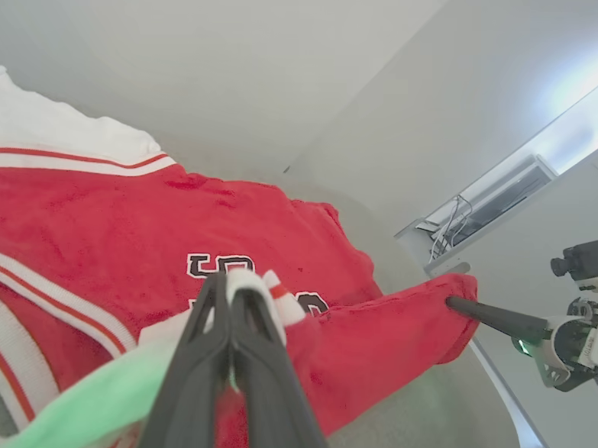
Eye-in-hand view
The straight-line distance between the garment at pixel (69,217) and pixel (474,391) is 493 mm.
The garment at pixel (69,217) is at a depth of 233 mm.
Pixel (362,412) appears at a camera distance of 303 mm.
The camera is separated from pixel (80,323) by 191 mm.
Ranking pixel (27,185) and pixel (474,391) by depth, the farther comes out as pixel (474,391).
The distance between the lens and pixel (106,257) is 235 mm.
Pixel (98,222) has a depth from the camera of 247 mm.
